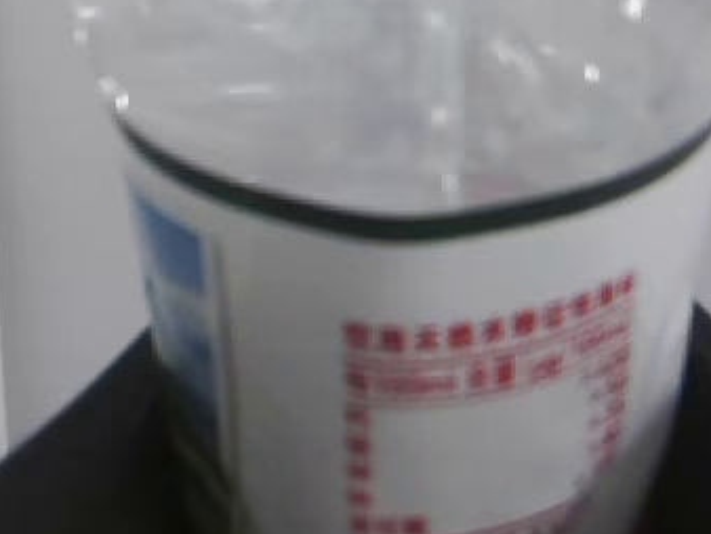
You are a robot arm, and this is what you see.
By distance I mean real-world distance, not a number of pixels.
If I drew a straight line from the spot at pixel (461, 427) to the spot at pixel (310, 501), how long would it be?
About 0.014m.
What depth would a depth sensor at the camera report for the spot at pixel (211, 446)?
I'd estimate 0.089m.
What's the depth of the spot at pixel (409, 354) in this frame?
Close to 0.072m.
